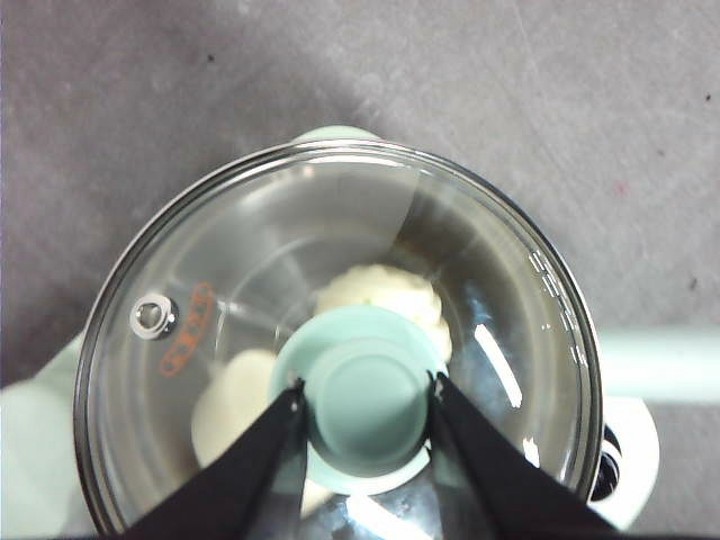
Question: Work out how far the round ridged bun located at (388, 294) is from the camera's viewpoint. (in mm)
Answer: That's 189 mm.

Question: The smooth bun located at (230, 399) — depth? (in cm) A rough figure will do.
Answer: I'd say 18 cm.

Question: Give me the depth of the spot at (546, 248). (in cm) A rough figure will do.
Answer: The camera is 17 cm from the spot at (546, 248).

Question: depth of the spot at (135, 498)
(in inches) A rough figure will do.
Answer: I'd say 6 in.

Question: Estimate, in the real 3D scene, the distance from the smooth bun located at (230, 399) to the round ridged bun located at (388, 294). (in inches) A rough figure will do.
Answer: 3 in or so.

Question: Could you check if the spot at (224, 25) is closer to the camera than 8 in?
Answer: no

